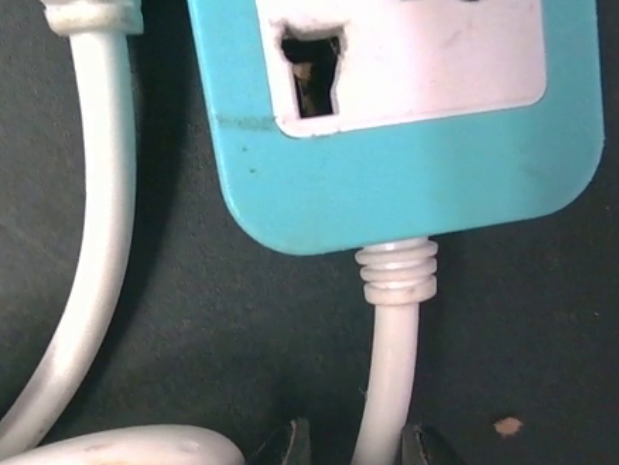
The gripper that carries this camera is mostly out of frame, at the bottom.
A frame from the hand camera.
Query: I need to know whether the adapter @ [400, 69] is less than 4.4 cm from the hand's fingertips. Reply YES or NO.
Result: NO
